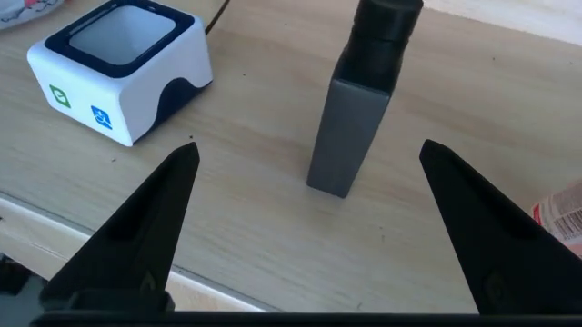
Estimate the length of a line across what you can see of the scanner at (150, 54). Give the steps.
Physical span ≈ 13.5 cm
Endpoints: (57, 109), (202, 25)
Span in pixels = √((202 − 57)² + (109 − 25)²) = 168 px
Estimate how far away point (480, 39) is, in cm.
41.9
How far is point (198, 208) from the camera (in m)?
0.211
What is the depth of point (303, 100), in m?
0.296
